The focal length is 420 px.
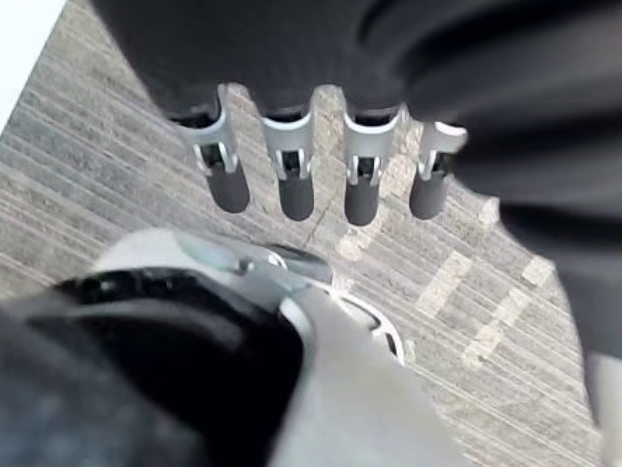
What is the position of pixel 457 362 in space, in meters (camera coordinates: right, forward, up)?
(0.232, 0.633, -0.203)

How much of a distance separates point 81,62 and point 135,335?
2.041 feet

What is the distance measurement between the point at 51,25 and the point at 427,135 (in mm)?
696

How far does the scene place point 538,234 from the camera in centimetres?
7.7

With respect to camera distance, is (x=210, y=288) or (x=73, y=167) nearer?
(x=210, y=288)

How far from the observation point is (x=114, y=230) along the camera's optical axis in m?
0.63

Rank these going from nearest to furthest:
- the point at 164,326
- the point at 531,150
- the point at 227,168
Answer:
the point at 531,150
the point at 164,326
the point at 227,168

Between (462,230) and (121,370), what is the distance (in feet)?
1.98

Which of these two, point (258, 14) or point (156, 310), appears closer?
point (258, 14)

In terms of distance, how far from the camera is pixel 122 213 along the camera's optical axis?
0.63 meters

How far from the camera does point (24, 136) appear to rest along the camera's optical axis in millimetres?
619

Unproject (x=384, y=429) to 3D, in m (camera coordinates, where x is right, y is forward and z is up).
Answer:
(0.018, 0.096, -0.047)

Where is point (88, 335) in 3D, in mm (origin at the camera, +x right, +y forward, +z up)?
(-39, 78, -18)

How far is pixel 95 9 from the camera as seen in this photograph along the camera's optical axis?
0.09 metres

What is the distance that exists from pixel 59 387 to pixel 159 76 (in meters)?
0.07

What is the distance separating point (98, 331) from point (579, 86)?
0.306 ft

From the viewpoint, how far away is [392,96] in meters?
0.10

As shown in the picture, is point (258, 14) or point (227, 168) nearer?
point (258, 14)

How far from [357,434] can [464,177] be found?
60 mm

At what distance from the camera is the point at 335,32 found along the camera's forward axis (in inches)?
3.01

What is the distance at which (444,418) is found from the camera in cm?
64.0

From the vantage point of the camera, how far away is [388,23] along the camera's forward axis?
0.218 ft

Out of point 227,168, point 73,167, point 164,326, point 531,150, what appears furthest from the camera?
point 73,167
